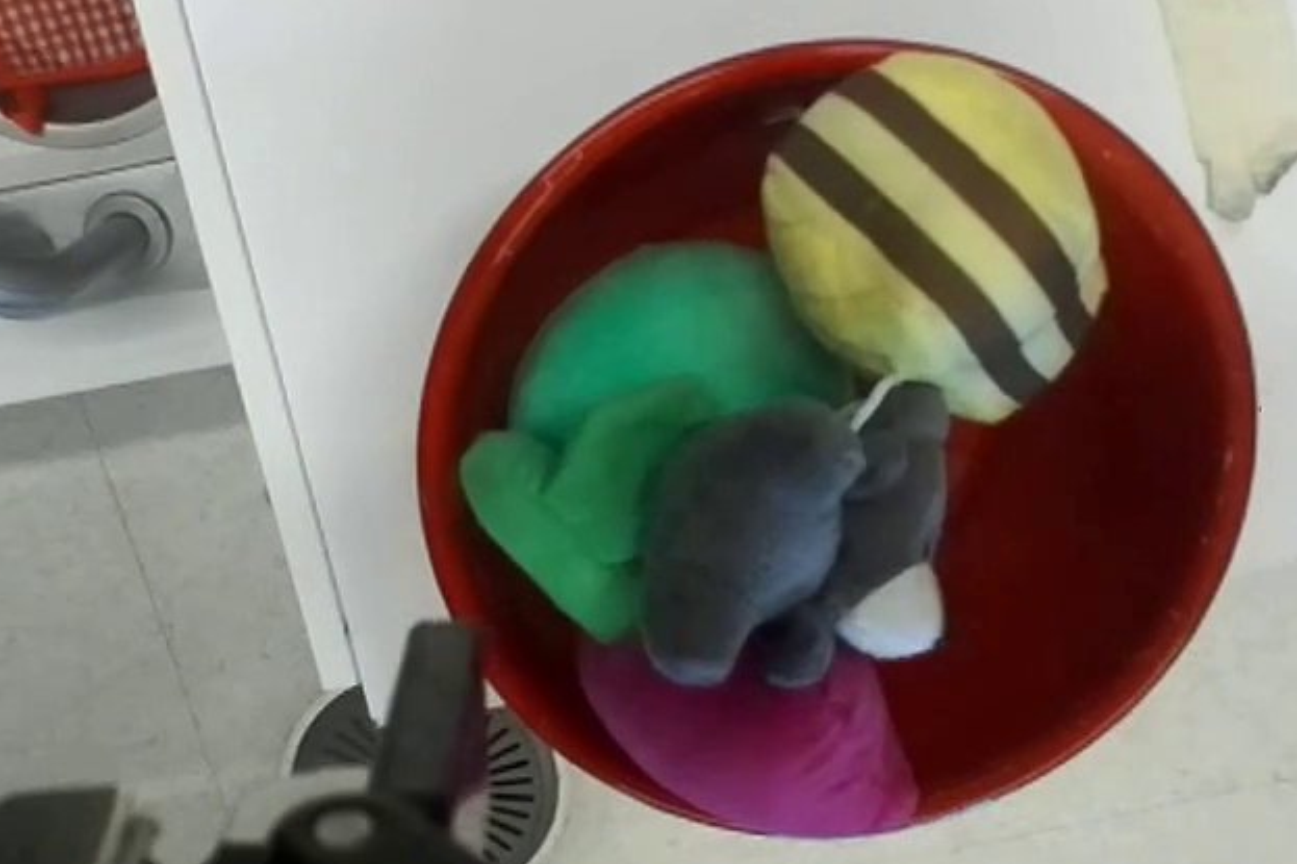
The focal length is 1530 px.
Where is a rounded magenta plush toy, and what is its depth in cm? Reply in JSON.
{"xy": [769, 750], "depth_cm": 28.4}
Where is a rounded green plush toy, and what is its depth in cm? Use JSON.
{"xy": [665, 336], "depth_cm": 28.2}
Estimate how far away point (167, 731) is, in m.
1.294
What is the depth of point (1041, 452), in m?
0.335
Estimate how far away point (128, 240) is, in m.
0.661
